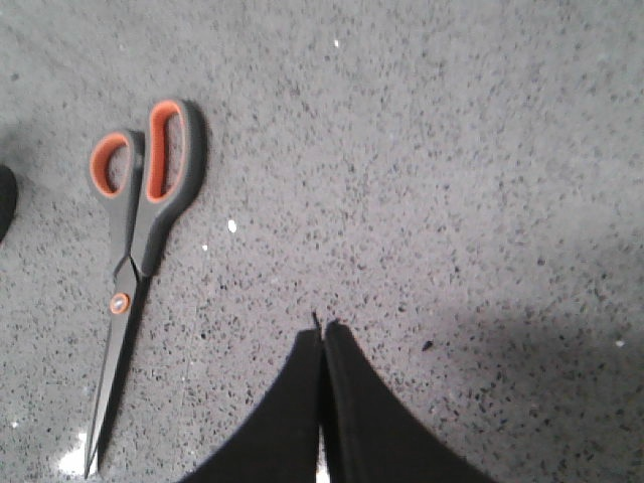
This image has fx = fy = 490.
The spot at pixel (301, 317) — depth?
0.217m or so.
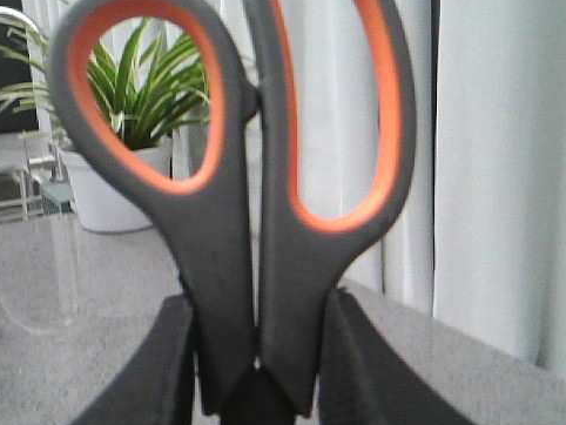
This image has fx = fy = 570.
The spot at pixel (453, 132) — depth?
0.531m or so.
